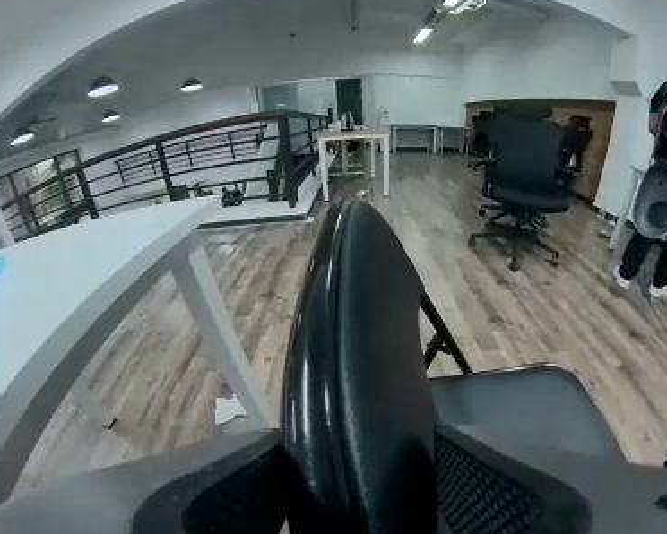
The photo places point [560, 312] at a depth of 4 ft.
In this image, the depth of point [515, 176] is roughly 6 ft.
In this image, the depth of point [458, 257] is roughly 6 ft.
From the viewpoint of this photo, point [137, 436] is 3 ft away.
